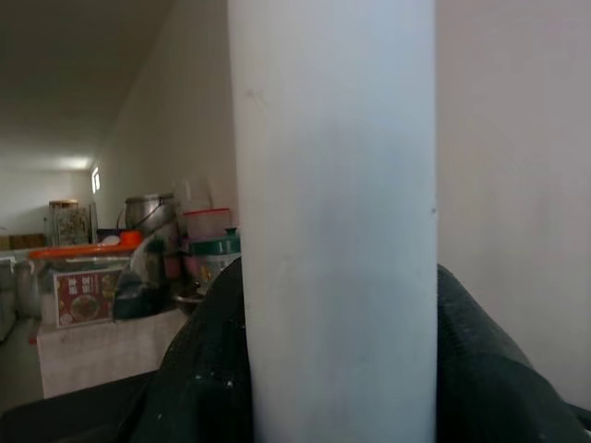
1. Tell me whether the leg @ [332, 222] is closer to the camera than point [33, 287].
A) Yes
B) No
A)
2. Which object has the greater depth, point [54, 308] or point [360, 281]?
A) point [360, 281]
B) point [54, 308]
B)
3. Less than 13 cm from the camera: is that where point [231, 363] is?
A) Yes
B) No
A)
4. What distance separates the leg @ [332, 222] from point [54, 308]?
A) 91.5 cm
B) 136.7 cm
B)
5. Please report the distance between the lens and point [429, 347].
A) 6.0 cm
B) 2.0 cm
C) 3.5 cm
A)
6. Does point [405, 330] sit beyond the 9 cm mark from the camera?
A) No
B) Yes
A)
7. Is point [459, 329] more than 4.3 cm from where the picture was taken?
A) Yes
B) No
A)
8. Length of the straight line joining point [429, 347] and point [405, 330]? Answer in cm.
0.6 cm.
